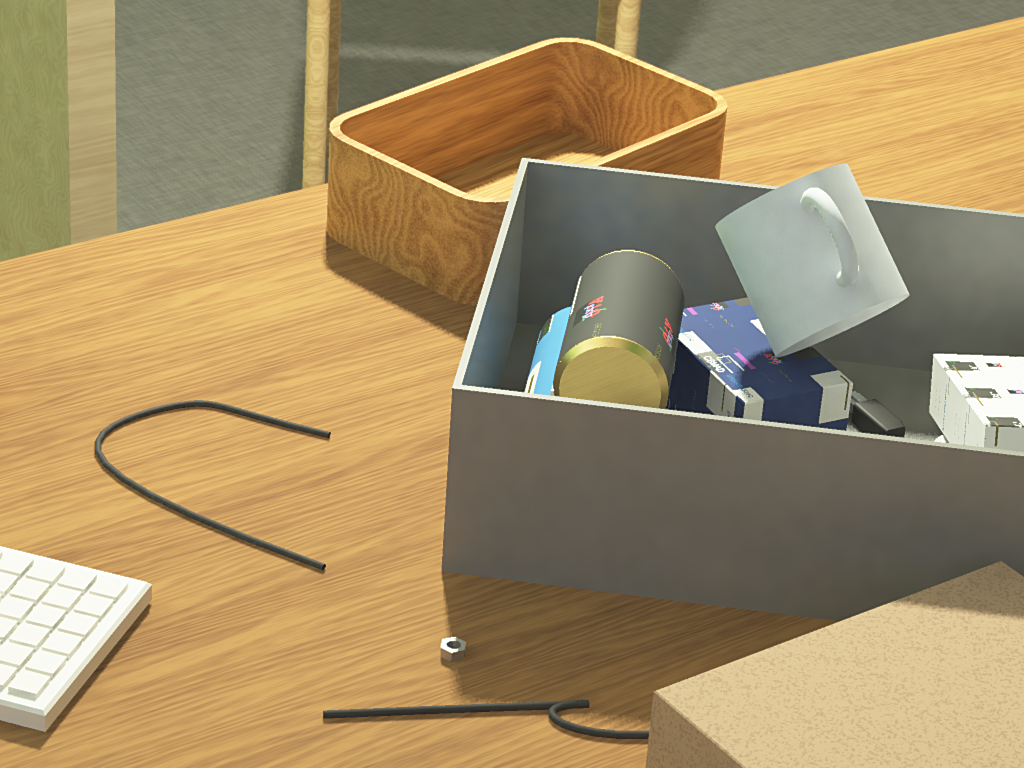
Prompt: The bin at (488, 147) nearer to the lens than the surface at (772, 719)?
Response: nope

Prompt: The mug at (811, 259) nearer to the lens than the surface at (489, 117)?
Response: yep

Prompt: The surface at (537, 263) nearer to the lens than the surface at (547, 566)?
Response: nope

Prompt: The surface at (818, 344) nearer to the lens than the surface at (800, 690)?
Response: nope

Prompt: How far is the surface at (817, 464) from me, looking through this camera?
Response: 152 centimeters

